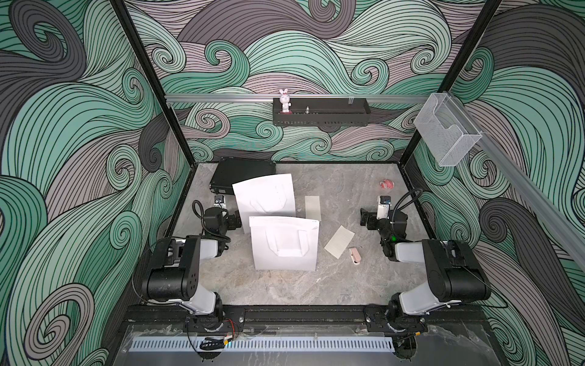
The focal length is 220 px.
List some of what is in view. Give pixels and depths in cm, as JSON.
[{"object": "black base rail", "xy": [454, 319], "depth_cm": 75.6}]
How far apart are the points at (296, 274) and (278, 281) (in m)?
0.075
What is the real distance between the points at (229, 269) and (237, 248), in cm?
9.0
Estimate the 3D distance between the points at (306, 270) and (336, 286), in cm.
12.4
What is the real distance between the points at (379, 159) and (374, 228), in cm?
54.7
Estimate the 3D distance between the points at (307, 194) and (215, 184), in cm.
44.9
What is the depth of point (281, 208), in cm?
88.3
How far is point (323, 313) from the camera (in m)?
0.768
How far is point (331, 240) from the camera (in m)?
0.940
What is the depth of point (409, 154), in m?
1.197
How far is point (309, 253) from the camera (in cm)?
77.2
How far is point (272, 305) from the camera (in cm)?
78.7
